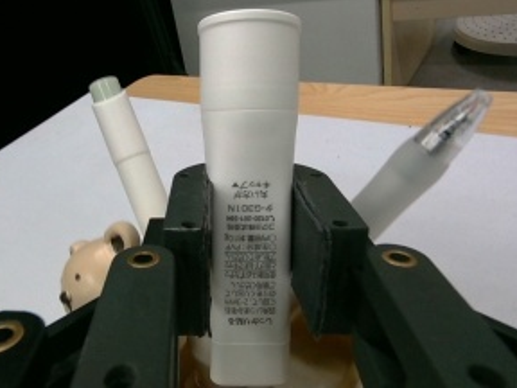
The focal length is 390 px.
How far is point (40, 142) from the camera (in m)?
0.440
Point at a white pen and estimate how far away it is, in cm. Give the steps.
Pixel: (415, 167)
Endpoints: (405, 141), (441, 177)
Span in pixels = sqrt((441 - 405)^2 + (177 - 141)^2) = 51 px
Actual span ≈ 1.1 cm
Distance = focal length * actual span / span in pixels = 390 * 1.1 / 51 = 8.4 cm
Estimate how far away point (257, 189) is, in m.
0.088
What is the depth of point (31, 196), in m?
0.347
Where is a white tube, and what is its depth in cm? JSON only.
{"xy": [248, 36], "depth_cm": 8.2}
